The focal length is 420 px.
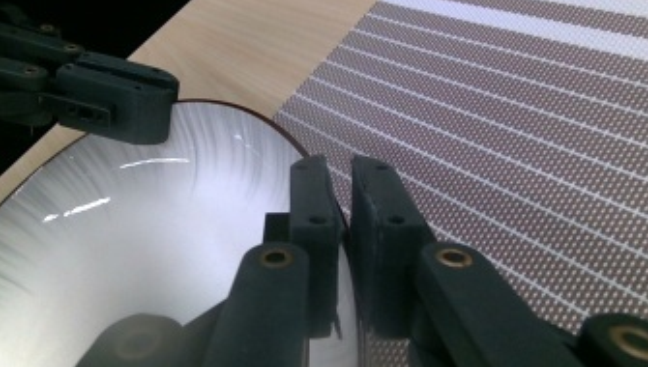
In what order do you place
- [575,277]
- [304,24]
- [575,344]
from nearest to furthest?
[575,344] → [575,277] → [304,24]

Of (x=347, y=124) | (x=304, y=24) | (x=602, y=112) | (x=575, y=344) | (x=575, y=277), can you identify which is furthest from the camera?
(x=304, y=24)

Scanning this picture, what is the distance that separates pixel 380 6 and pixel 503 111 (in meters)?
0.100

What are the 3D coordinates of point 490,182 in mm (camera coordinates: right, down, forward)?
(62, -1, 161)

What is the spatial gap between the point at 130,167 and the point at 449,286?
0.514ft

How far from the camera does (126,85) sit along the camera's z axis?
149 mm

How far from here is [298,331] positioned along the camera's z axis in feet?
0.181

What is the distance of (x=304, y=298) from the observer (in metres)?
0.061

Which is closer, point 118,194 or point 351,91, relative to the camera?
point 118,194

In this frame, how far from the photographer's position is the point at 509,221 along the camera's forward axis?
15.2 centimetres

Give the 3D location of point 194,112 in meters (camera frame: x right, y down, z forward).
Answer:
(-0.053, -0.029, 0.168)

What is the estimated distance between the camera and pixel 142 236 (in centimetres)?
18.1

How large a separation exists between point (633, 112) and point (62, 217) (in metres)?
0.233

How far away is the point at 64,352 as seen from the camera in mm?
172

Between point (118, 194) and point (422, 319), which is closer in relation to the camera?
point (422, 319)

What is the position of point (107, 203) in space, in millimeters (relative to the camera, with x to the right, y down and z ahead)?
(-96, 9, 182)

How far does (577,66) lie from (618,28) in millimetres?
25

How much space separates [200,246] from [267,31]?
14.7 centimetres

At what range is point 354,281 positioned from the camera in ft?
0.301

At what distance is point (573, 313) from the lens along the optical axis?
0.432ft

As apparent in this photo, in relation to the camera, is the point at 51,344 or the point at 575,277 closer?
the point at 575,277

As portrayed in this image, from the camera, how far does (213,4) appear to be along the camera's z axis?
29.8 centimetres

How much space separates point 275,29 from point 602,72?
0.172 meters
